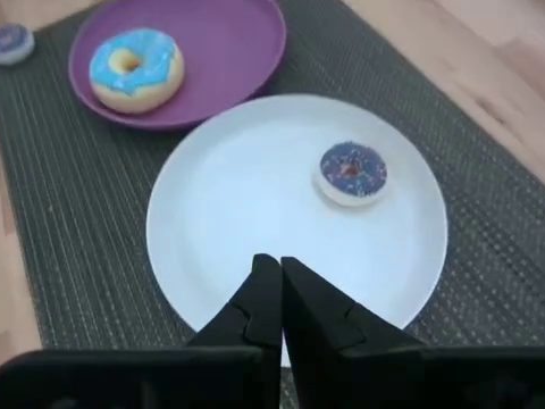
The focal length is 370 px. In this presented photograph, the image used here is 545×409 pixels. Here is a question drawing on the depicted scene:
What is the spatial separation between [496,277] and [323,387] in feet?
0.73

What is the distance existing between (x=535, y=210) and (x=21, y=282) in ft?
1.21

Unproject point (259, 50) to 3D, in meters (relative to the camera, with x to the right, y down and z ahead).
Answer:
(-0.013, -0.140, 0.339)

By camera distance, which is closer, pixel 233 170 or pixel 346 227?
pixel 346 227

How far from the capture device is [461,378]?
0.122 ft

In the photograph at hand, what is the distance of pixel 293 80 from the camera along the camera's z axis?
1.098 feet

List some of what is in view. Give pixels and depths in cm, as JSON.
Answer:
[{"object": "white plate", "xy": [219, 227], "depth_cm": 26.4}]

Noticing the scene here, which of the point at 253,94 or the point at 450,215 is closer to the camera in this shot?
the point at 450,215

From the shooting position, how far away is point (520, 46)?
1.119 ft

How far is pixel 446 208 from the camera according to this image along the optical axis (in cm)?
27.0

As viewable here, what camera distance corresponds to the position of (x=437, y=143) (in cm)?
29.6

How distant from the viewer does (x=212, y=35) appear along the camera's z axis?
35.9 centimetres

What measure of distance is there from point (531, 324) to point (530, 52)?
237 mm

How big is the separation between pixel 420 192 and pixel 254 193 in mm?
114

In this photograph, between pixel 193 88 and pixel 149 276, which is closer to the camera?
pixel 149 276

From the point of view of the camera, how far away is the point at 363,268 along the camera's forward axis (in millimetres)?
247

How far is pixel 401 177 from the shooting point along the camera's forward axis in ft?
0.88

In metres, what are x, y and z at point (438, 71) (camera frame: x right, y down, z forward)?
(0.143, -0.115, 0.332)
